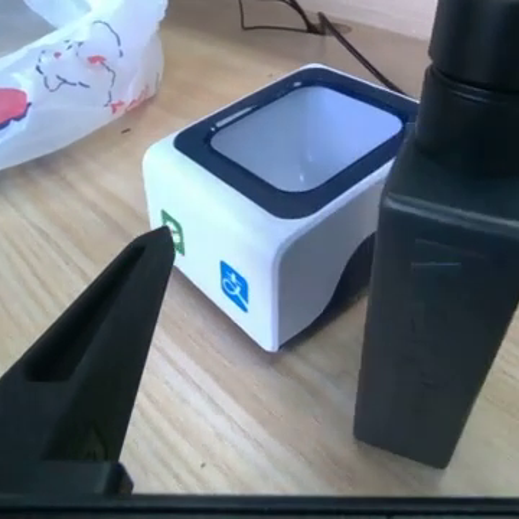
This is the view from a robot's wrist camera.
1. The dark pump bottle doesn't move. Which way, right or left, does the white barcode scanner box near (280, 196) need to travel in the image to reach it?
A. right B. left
A
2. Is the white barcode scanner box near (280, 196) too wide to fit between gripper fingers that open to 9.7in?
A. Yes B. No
B
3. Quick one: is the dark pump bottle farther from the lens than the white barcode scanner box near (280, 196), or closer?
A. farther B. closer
B
